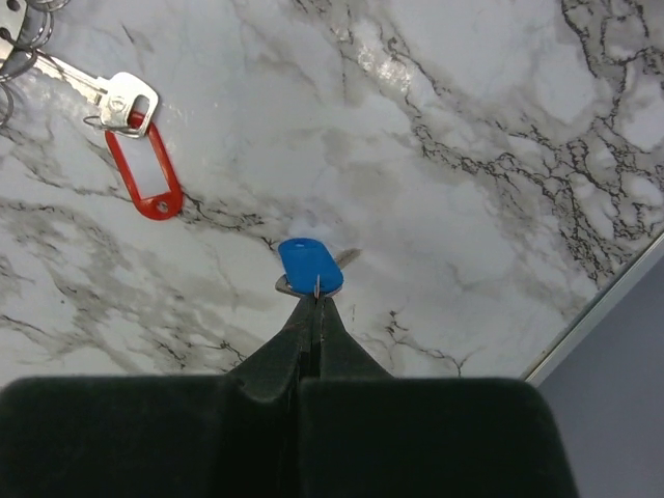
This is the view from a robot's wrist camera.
Input: Estimate the distance that separates the surface at (72, 365) and the surface at (404, 72). Tell me briefly.
Output: Approximately 23.0 cm.
Input: Estimate the distance that separates the surface at (466, 146) and the surface at (389, 344). Tell me briefly.
Output: Approximately 11.1 cm.
Input: Estimate the distance that separates the surface at (80, 133) and the surface at (536, 22). Tell me briefly.
Output: Approximately 19.7 cm.
Input: From where this photo was taken, how far away is the surface at (466, 146)? Tell me briefly.
Output: Looks like 18.1 cm.
Input: Find the distance between the surface at (389, 344) and the camera. Answer in a sentence.
Output: Its depth is about 22.4 cm.
Input: How far away does the surface at (404, 72) sit from the point where this was shot? Tell me briefly.
Output: Depth: 16.8 cm.
Input: How far into the scene is the surface at (80, 133), counting from the camera? Answer in a sentence.
Output: It's 17.5 cm away.
